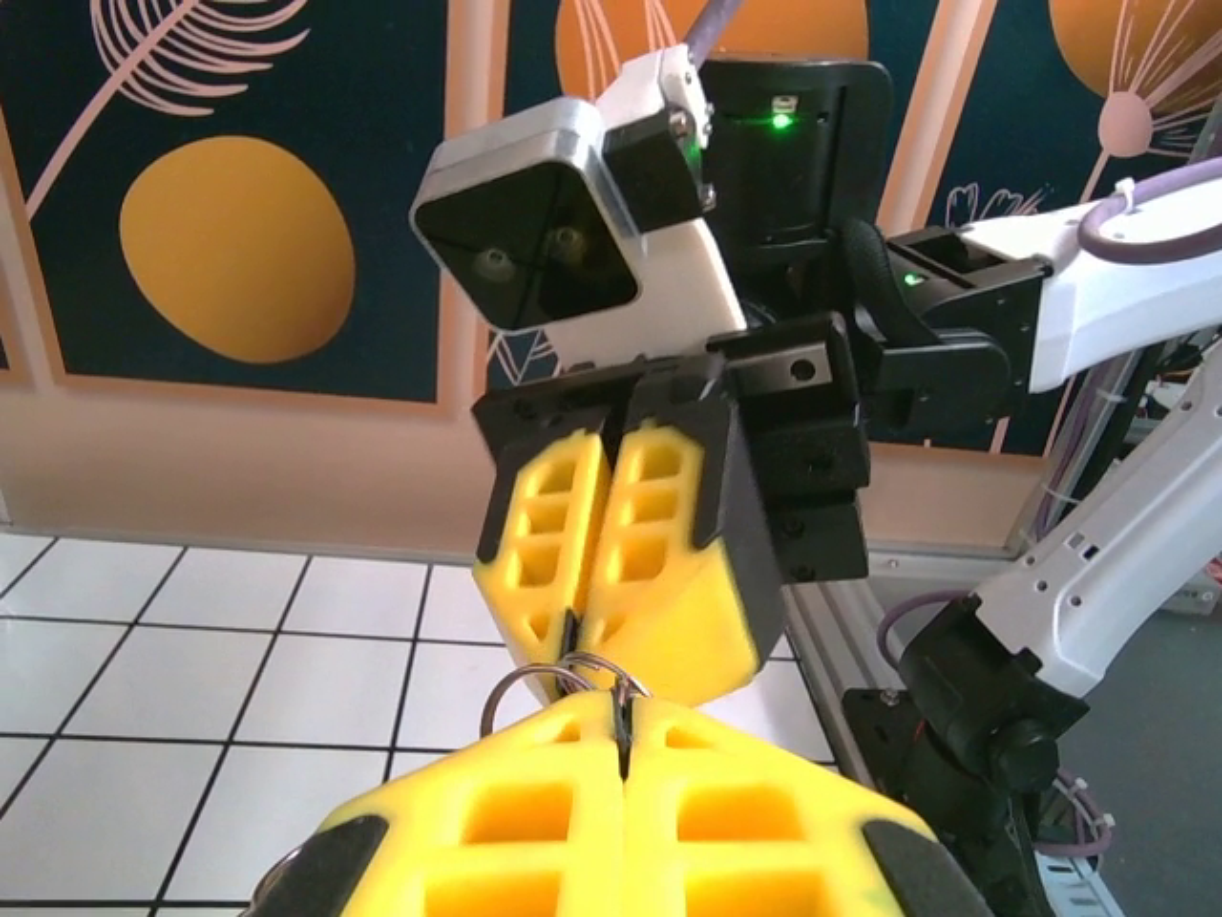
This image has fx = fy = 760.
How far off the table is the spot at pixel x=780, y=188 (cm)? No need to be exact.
38 centimetres
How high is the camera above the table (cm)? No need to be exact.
41 centimetres
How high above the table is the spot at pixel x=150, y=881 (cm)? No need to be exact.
0 centimetres
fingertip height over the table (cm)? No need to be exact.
34 centimetres
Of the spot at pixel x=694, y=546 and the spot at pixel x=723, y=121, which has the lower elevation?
the spot at pixel x=694, y=546
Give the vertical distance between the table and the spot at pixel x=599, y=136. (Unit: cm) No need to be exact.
39 centimetres
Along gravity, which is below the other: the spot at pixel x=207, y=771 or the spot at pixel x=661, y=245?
the spot at pixel x=207, y=771
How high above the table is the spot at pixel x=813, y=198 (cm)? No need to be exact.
38 centimetres
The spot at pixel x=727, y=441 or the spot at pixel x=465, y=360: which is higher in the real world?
the spot at pixel x=727, y=441
